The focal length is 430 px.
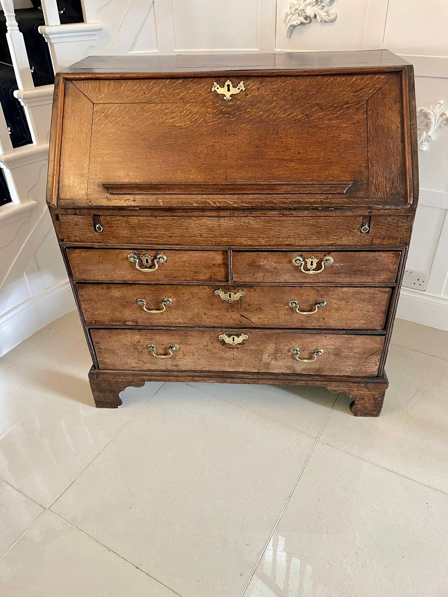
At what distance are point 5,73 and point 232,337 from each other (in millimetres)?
1444

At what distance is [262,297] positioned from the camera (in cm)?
144

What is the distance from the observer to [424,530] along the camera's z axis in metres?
1.30

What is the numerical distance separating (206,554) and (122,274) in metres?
0.88

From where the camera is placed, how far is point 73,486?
145 centimetres

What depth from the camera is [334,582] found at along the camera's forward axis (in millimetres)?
1183

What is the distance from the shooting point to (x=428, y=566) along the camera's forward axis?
3.98 ft

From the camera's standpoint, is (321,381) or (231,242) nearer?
(231,242)

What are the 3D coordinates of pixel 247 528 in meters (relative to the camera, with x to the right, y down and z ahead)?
(0.07, 0.70, 1.31)

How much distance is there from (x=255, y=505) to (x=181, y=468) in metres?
0.28

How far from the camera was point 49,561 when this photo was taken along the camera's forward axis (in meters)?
1.25

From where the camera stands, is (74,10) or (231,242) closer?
(231,242)

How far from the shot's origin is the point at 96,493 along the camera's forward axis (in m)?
1.43

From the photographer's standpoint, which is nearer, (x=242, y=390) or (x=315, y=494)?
(x=315, y=494)

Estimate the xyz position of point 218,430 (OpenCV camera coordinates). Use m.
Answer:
(-0.02, 0.50, 1.63)

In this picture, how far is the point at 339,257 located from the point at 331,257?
0.03m

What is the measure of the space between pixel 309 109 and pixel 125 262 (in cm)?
73

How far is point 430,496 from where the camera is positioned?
1.38 m

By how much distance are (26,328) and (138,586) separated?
1.34 meters

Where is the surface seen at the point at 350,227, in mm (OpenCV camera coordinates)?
(371, -208, 1269)

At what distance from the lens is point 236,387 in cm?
182
